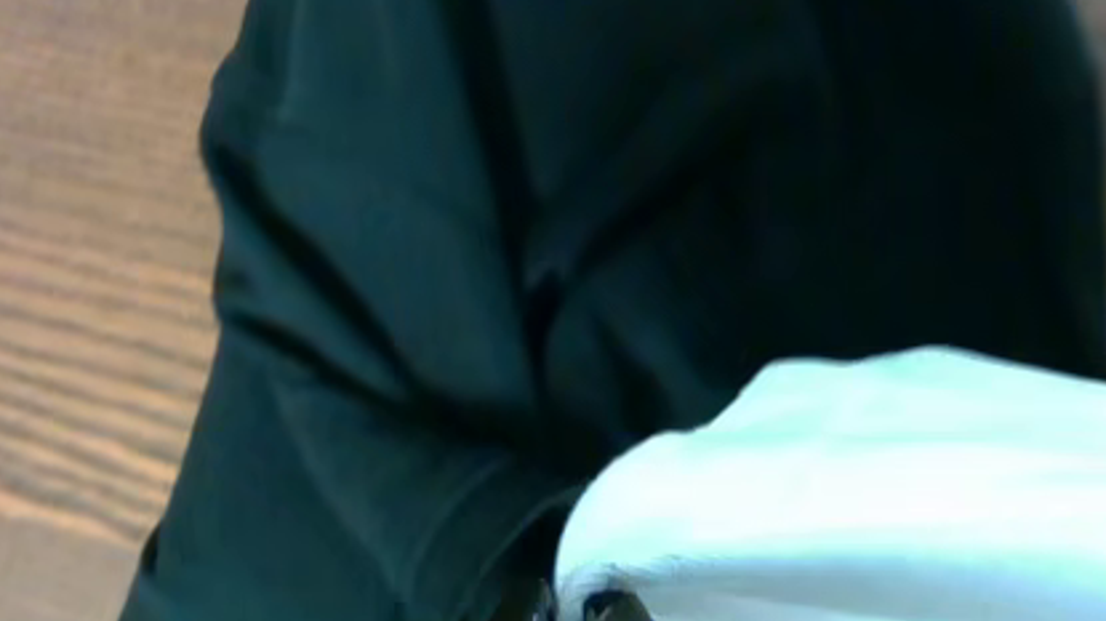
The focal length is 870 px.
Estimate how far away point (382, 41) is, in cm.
20.5
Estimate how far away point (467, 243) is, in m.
0.199
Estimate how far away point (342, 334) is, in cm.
20.1
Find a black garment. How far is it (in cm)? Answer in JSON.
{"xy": [651, 123], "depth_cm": 21.7}
